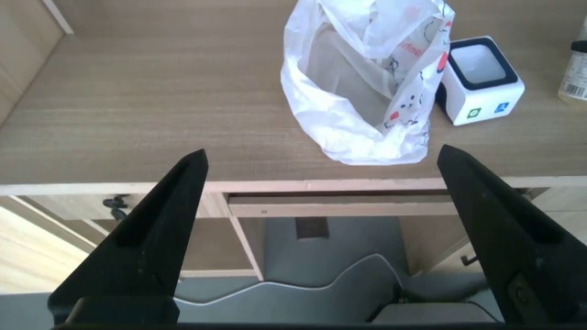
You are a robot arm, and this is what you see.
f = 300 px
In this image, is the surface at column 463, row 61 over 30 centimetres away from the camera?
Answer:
yes
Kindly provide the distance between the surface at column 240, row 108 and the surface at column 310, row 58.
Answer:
roughly 13.2 centimetres
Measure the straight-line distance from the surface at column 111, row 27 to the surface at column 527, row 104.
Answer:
roughly 72.1 centimetres
